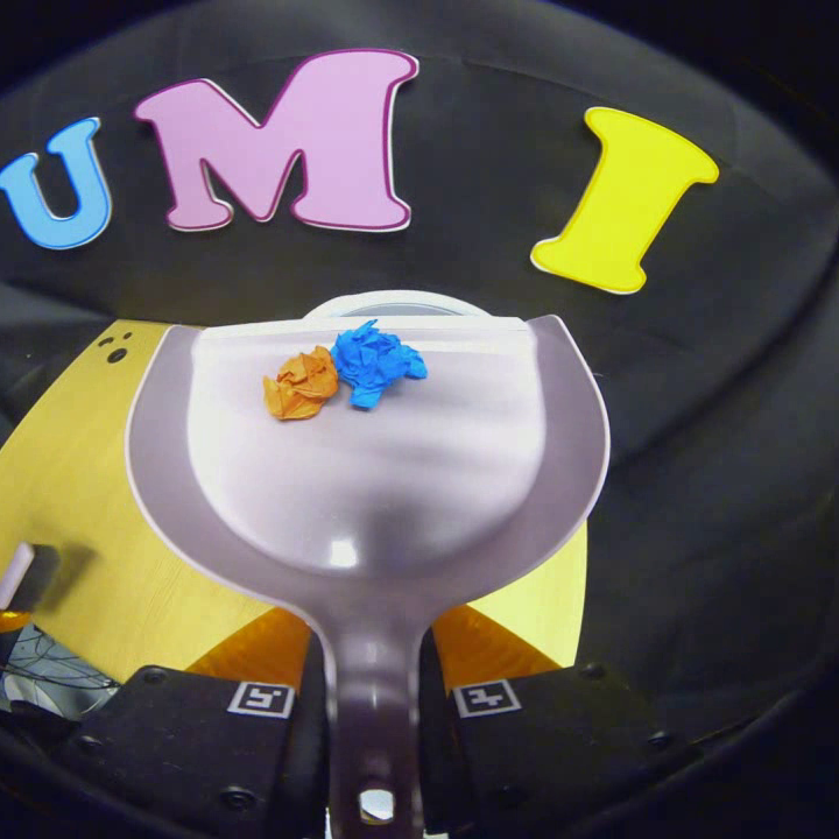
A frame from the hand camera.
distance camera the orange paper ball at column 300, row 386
17.0 cm
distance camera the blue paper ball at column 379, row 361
16.6 cm
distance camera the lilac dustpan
16.2 cm
